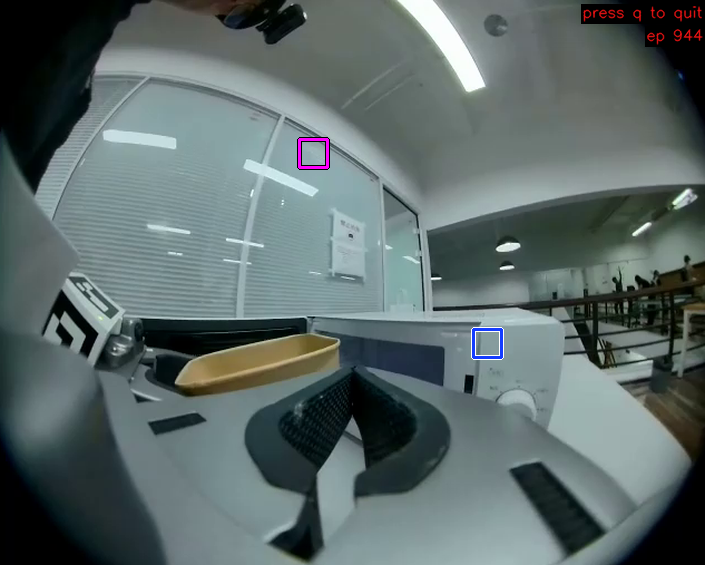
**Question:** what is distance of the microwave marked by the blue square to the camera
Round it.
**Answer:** Around 5 in.

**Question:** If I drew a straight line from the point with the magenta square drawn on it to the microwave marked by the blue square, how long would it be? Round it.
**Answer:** Around 56 in.

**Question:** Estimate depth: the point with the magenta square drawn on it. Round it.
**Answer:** Around 41 in.

